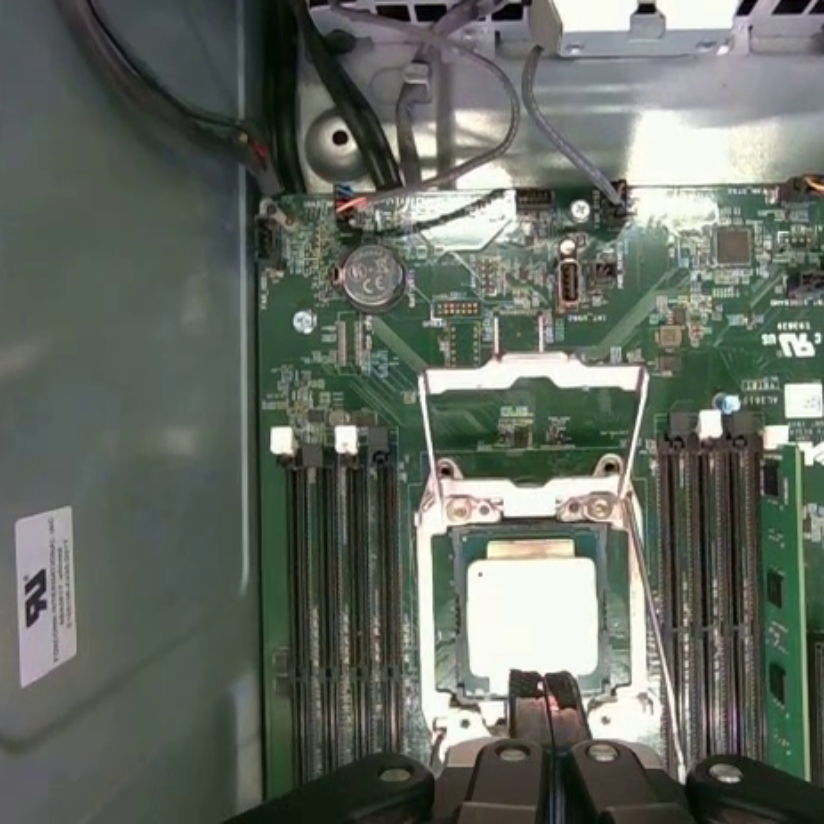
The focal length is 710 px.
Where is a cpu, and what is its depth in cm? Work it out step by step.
Position in the image: (534, 616)
Endpoints: (467, 625), (597, 622)
Size in pixels = √((597 − 467)² + (625 − 622)²) = 130 px
True size ≈ 4.2 cm
Distance from the camera = focal length × true size / size in pixels = 710 × 4.2 / 130 = 22.9 cm
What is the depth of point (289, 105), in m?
0.26
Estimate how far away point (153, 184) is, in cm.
17.6
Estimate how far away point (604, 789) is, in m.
0.10
